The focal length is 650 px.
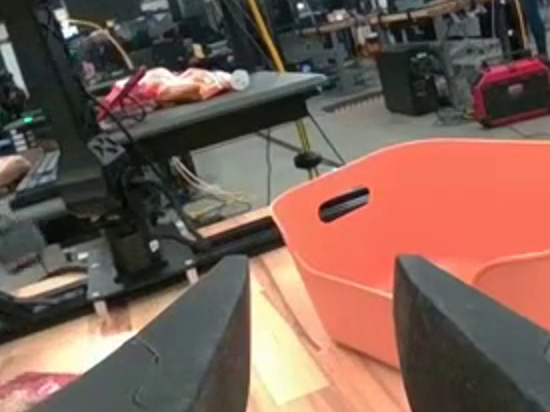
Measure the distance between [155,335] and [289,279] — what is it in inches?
22.75

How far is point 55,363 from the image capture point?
0.618 metres

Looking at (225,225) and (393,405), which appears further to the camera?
(225,225)

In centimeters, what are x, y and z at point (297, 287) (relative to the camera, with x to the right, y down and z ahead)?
(2.1, 7.7, 63.2)

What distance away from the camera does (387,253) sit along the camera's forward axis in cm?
61.2

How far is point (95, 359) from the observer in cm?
60.5

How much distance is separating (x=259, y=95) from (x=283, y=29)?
418.6 centimetres

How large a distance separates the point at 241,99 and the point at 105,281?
450mm

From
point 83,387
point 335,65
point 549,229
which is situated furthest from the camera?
point 335,65

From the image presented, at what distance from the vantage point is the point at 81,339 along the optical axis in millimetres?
651

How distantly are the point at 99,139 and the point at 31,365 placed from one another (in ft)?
0.793

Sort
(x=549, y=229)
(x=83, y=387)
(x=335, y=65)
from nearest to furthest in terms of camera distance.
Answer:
(x=83, y=387) → (x=549, y=229) → (x=335, y=65)

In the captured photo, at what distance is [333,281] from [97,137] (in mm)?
347

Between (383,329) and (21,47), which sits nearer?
(383,329)

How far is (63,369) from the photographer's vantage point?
23.73 inches

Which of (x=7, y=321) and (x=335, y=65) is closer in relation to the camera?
(x=7, y=321)

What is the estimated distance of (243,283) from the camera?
9.4 centimetres

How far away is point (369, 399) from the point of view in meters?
0.443

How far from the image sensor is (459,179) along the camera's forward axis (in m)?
0.594

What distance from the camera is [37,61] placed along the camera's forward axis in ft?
2.146

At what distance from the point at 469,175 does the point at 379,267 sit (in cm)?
11.7

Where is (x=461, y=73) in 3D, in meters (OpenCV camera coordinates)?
(1.262, -0.907, 4.378)

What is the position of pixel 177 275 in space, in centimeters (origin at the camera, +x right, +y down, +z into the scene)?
(-11.0, 7.6, 73.0)
